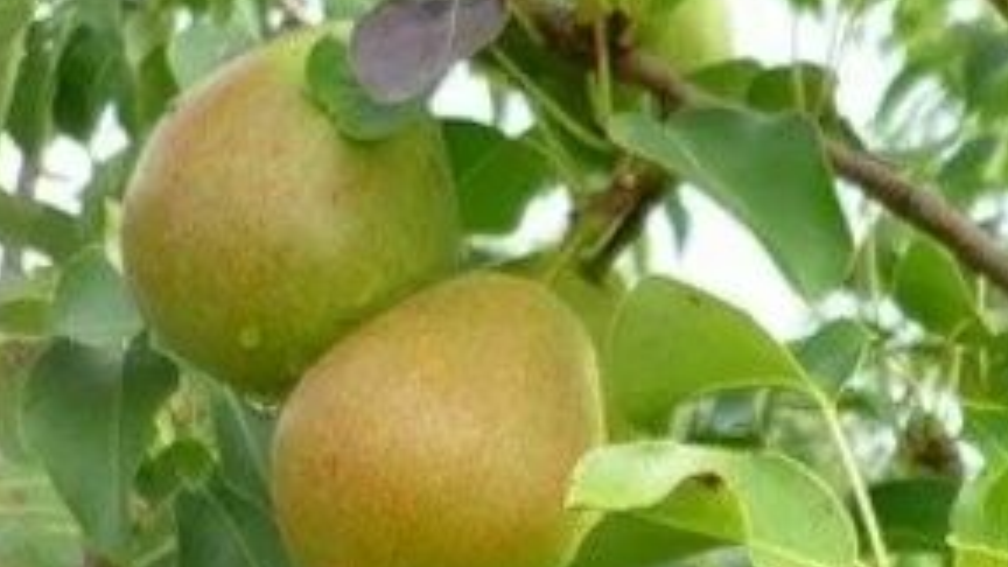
camera to the spot at pixel (61,386) distance pls
A: 51 centimetres
B: 26 centimetres
C: 100 centimetres
D: 194 centimetres
C

Tell me the distance from the camera to the spot at pixel (593,222).
A: 45 centimetres
B: 98 centimetres
C: 21 centimetres
B

Can you tell how far the yellow pear at pixel (442,456) is from the camera?
A: 91 centimetres
B: 55 centimetres
A

I'd like to know the distance between the green pear at pixel (278,222) and the yellow pear at pixel (442,456).
A: 4 centimetres
B: 11 centimetres
C: 18 centimetres
D: 6 centimetres
D

I'd like the distance from the camera to the spot at pixel (64,404).
A: 182 centimetres
B: 332 centimetres
C: 99 centimetres
D: 54 centimetres
C

In this picture, how far from the camera is the green pear at pixel (278,222)?
A: 461 centimetres
B: 271 centimetres
C: 159 centimetres
D: 93 centimetres
D

